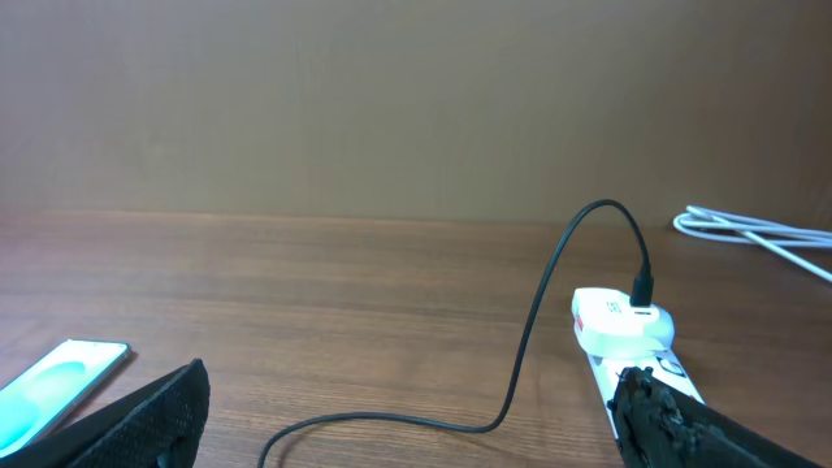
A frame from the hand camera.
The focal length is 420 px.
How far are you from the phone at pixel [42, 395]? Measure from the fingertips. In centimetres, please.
38.8

